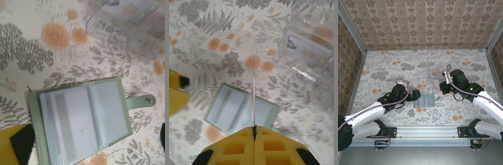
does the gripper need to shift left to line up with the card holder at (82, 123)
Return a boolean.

true

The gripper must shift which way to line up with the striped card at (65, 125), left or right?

left

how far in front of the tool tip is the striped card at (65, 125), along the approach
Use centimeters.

6.6

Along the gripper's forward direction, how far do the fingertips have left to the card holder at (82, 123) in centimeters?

7.7

